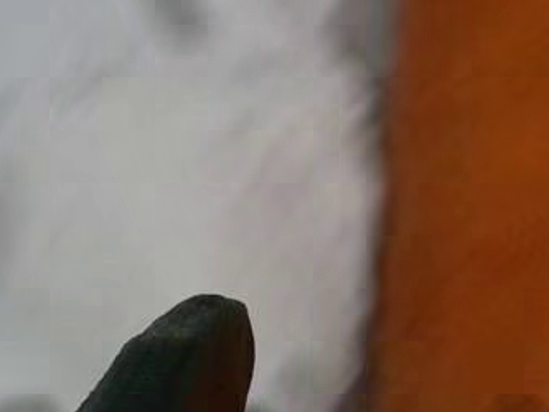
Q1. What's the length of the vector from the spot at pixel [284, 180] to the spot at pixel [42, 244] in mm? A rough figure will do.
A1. Just about 73 mm.

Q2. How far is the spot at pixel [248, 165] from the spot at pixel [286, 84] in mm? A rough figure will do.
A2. I'd say 70 mm.

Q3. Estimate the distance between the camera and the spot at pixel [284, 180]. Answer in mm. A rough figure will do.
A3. Approximately 209 mm.

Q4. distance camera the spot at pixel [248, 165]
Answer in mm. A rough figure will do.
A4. Looks like 206 mm.

